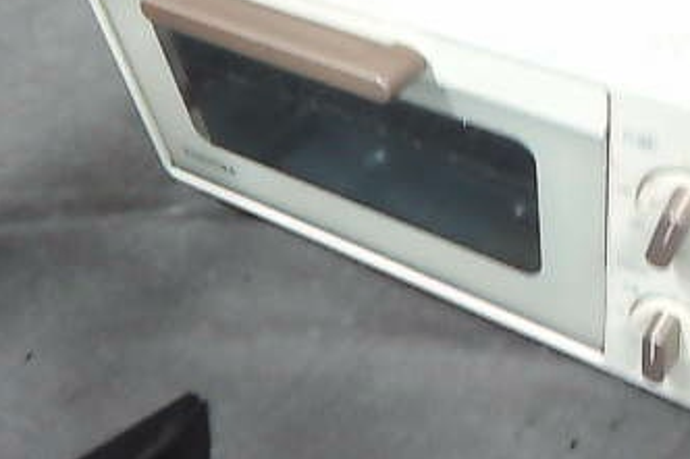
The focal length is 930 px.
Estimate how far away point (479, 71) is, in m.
0.37
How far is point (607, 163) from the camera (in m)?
0.36
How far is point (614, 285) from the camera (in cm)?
40.7
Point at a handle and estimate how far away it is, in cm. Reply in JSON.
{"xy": [370, 69], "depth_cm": 37.4}
